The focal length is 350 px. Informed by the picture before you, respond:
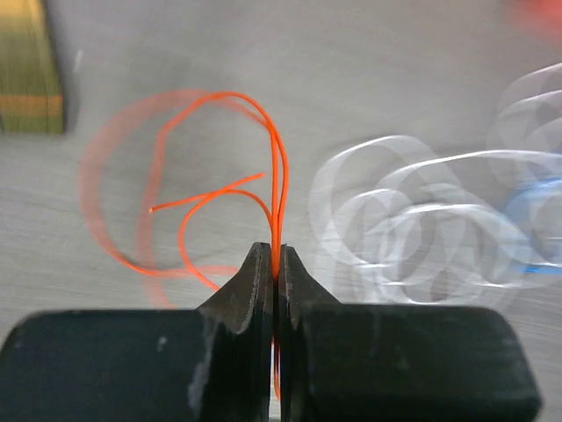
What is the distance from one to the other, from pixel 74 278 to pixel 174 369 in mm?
214

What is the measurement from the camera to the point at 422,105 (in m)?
0.23

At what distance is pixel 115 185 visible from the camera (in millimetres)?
200

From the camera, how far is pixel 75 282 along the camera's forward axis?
0.682 feet

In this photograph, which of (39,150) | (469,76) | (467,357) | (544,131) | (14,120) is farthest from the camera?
(544,131)

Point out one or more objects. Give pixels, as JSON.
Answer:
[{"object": "thin orange cable", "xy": [277, 176]}]

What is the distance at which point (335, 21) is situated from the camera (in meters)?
0.20

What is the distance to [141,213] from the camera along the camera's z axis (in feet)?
0.68

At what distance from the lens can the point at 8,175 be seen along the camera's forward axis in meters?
0.19

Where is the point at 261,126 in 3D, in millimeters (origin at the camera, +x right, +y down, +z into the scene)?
(-12, -53, 209)

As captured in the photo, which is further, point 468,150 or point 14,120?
point 468,150

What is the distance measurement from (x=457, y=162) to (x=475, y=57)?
0.228 ft

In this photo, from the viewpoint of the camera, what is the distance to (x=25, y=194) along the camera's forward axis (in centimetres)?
19.1

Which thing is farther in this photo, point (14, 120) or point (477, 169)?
point (477, 169)

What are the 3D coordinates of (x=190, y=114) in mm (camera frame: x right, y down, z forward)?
(-53, -57, 200)

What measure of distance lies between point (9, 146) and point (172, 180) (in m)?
0.09

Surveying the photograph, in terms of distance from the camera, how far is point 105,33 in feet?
0.59

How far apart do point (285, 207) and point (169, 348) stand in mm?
194
